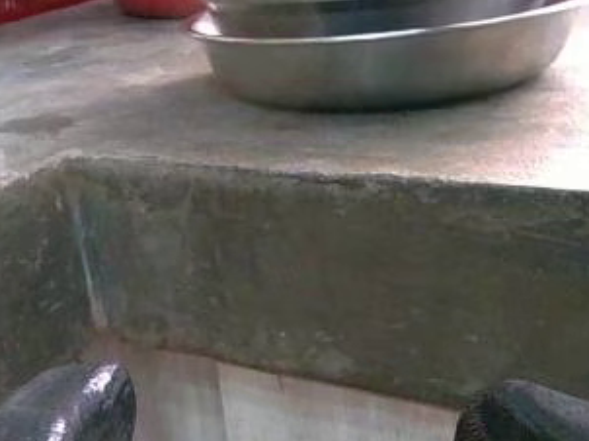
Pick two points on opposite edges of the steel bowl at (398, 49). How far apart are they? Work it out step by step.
Physical size ≈ 13.3 cm
Edge pixels: (216, 72), (568, 29)
Apparent size = √((568 − 216)² + (72 − 29)²) = 355 px
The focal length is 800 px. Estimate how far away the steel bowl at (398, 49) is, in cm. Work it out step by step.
Distance = focal length × physical size / apparent size = 800 × 13.3 / 355 = 30.0 cm
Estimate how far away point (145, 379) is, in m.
0.336
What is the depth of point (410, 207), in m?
0.233
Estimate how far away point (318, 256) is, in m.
0.255
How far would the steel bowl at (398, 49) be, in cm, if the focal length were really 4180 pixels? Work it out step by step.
Distance = focal length × physical size / apparent size = 4180 × 13.3 / 355 = 156.6 cm
